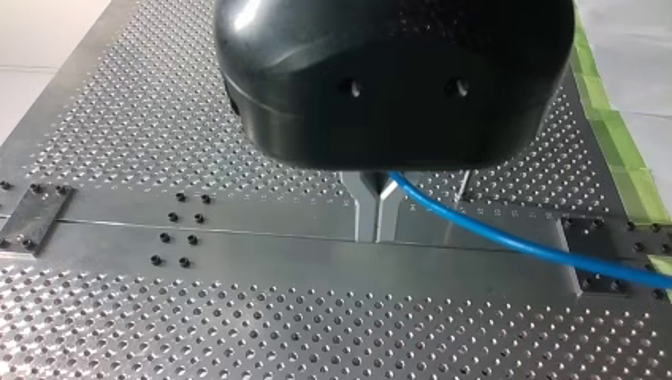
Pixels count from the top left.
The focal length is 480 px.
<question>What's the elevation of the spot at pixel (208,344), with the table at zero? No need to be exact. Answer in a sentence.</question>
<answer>It's 0 cm up.</answer>
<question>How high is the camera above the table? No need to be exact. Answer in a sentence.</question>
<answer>The camera is at 44 cm.</answer>
